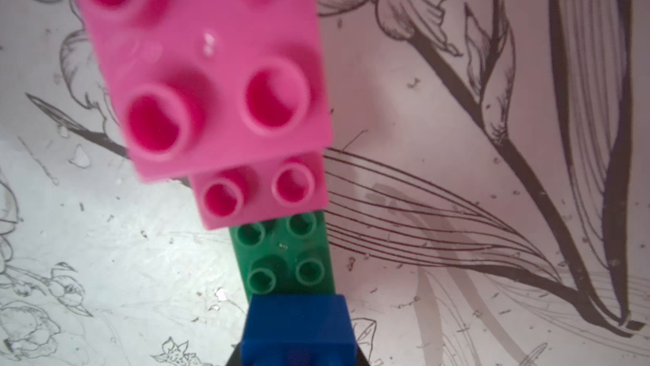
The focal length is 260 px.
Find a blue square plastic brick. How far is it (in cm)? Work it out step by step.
Location: (293, 334)
Edges: (240, 345), (356, 345)
Size in the image = 356 - 240 = 116 px
True size: about 3.1 cm
Distance from the camera = focal length * true size / size in the image = 260 * 3.1 / 116 = 6.9 cm
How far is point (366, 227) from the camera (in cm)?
10.9
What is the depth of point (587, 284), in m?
0.120
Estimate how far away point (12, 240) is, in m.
0.105
